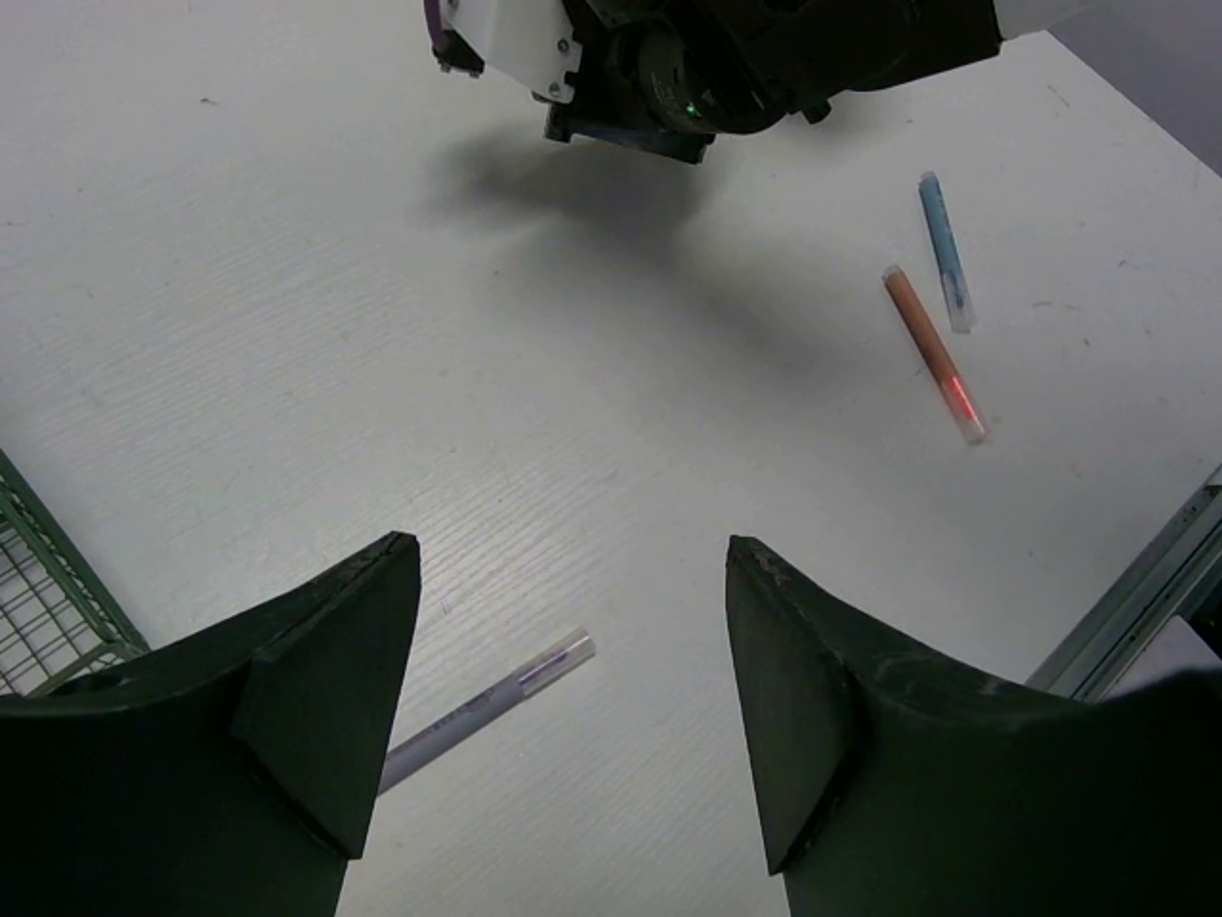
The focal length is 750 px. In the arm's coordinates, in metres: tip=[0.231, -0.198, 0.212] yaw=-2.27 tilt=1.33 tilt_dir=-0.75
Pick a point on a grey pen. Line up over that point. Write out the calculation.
Grey pen: at (548, 667)
Spot straight below the gripper: (499, 695)
Error right in the picture ≈ 0.022 m
Error up in the picture ≈ 0.013 m
Picture right, in the arm's axes = (cos(yaw), sin(yaw)) = (cos(-2.27), sin(-2.27)) = (-0.644, -0.765)
Picture up, in the arm's axes = (-sin(yaw), cos(yaw)) = (0.765, -0.644)
Move = error right * picture right + error up * picture up = 0.022 * (-0.644, -0.765) + 0.013 * (0.765, -0.644) = (-0.004, -0.025) m
New position = tip + move = (0.231, -0.198) + (-0.004, -0.025) = (0.227, -0.223) m
Distance to move = sqrt((-0.004)^2 + (-0.025)^2) = 0.025 m
Lined up before the move (within 0.02 m)? 0.025 >= 0.02, so no
